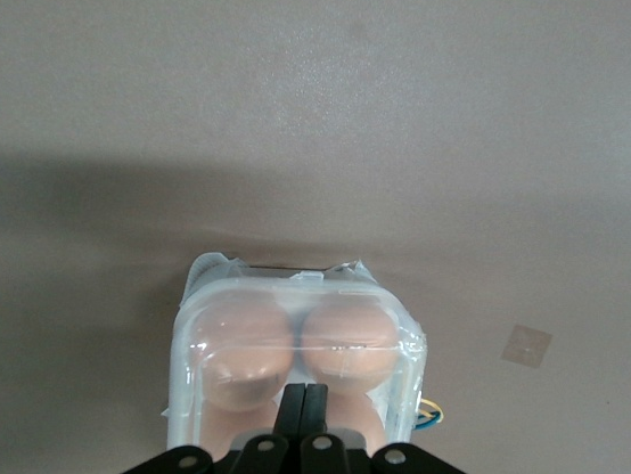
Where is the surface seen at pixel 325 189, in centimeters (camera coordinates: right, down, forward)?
(0.5, -2.3, 21.5)

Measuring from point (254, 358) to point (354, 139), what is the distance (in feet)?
0.365

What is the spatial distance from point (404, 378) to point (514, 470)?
0.540 feet

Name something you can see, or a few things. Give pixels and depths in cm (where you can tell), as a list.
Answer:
- clear lid [308, 307]
- box [291, 346]: 17.5 cm

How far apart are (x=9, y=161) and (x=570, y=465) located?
14.49 inches

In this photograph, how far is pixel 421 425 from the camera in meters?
0.254

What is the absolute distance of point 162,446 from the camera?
0.227 meters

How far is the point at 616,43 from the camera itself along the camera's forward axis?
0.229 meters

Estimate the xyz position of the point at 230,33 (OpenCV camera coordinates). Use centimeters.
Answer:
(-3.6, -8.8, 19.3)

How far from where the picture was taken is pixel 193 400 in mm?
181

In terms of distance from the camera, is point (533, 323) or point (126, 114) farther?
point (533, 323)

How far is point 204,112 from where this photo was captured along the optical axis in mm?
197

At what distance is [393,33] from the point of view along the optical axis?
0.206 m

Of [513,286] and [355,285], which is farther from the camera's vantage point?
[513,286]

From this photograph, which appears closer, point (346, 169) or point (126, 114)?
point (126, 114)

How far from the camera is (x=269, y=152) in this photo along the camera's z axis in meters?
0.207

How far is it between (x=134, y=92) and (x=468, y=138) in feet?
0.523

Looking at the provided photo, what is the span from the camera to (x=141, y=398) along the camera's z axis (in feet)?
0.721
